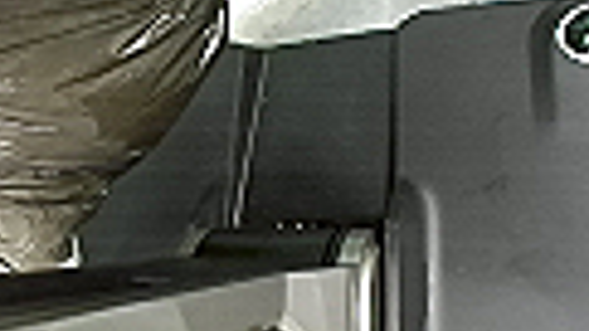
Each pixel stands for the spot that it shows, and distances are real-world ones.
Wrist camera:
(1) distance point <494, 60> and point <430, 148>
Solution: 10.2 cm
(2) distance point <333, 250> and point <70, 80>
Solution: 21.3 cm
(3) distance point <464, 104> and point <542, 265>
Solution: 15.6 cm
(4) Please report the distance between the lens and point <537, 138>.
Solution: 37.7 cm
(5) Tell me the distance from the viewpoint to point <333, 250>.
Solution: 33.7 cm
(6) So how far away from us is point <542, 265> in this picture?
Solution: 35.6 cm
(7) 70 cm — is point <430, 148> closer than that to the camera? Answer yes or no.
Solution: Yes
